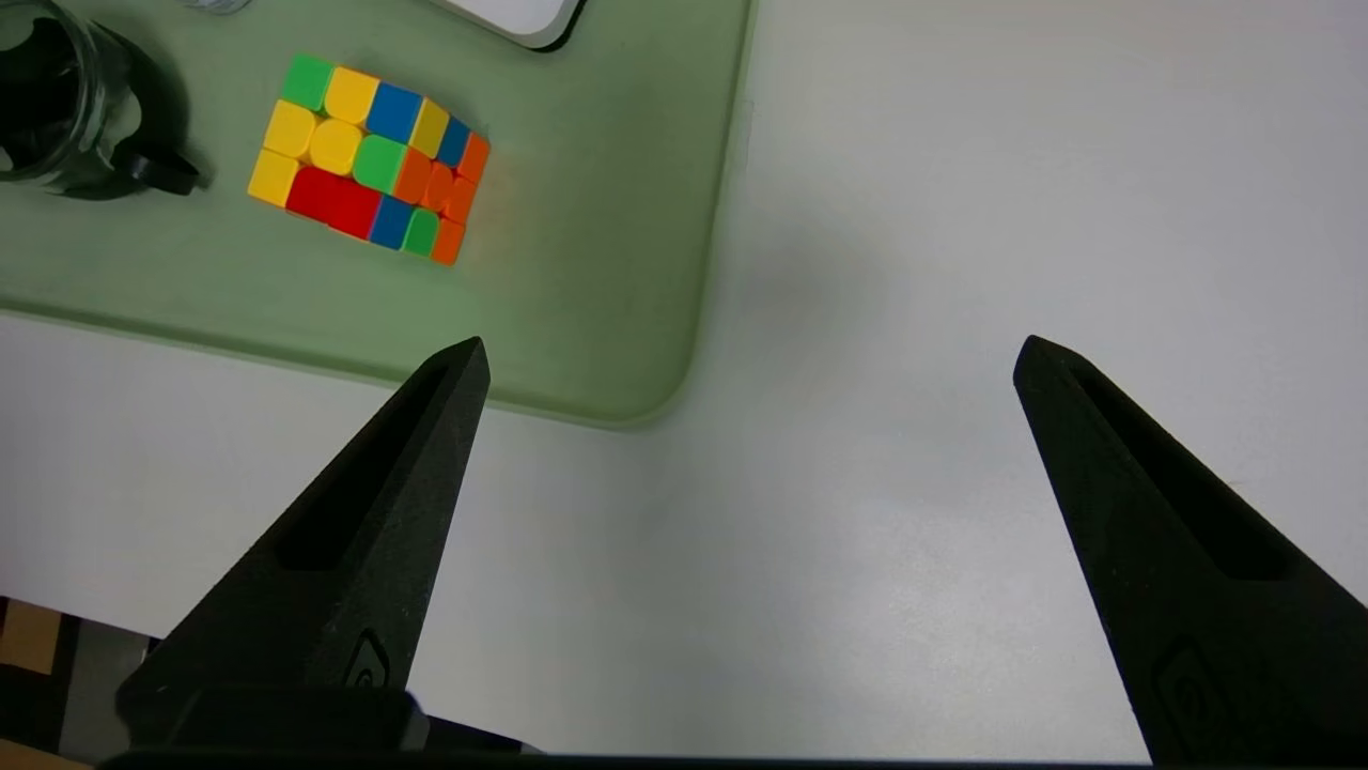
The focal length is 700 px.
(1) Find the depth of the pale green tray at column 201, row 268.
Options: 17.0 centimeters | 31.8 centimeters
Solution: 31.8 centimeters
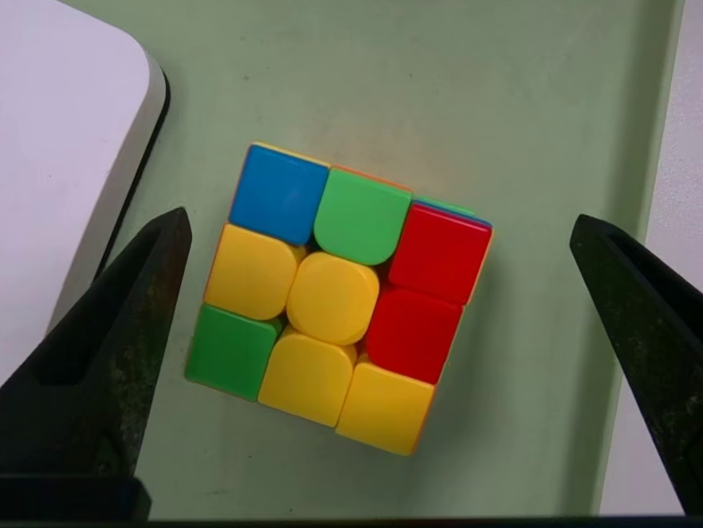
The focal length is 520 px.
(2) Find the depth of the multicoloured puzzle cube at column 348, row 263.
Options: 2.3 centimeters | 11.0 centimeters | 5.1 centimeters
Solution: 11.0 centimeters
